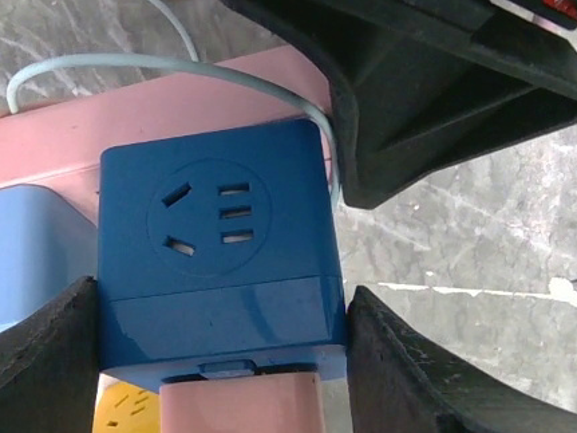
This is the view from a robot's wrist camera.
The estimated depth of the pink power strip @ (79,137) from the camera is 6.4 in.
The camera sees the blue cube plug adapter @ (218,243) at a depth of 5.4 in.
The estimated distance from the pink power strip @ (79,137) to the blue cube plug adapter @ (218,243) is 2.3 in.
